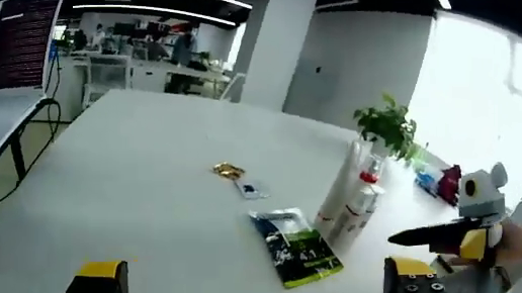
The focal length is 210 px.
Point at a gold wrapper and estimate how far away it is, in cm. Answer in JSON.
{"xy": [227, 170], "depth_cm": 49.0}
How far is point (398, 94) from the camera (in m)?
2.147
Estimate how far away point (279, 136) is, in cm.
83.7
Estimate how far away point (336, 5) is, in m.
2.815
